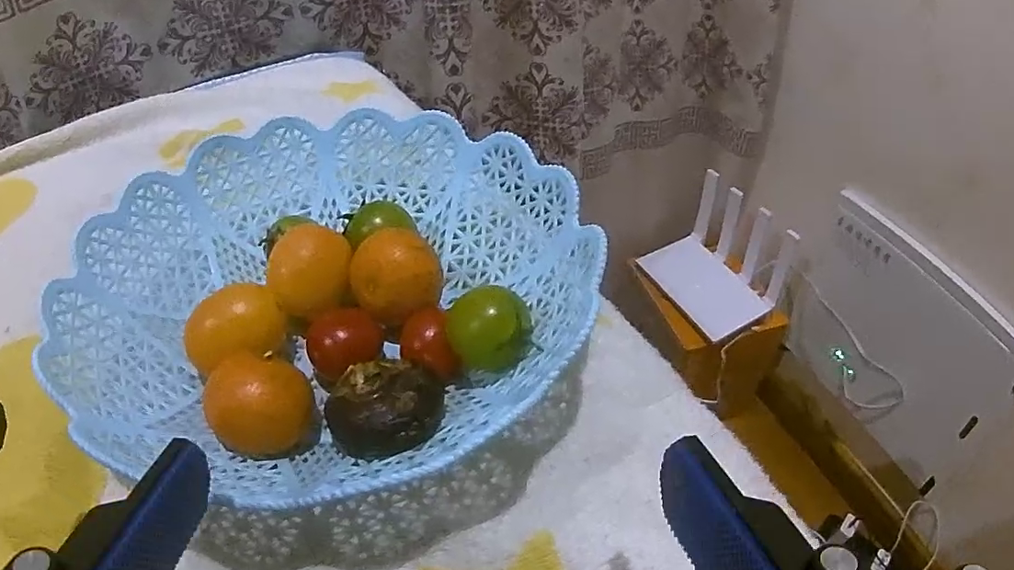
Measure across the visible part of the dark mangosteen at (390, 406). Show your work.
Actual size ≈ 4.1 cm
Opposite edges: (325, 421), (445, 394)
Apparent size = sqrt((445 - 325)^2 + (421 - 394)^2) = 123 px
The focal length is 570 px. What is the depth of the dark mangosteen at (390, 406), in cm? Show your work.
Depth = focal length * actual size / apparent size = 570 * 4.1 / 123 = 19.0 cm
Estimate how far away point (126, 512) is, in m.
0.08
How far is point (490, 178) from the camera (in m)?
0.26
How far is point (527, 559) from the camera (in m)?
0.16
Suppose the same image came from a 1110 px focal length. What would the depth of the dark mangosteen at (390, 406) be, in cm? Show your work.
Depth = focal length * actual size / apparent size = 1110 * 4.1 / 123 = 37.0 cm
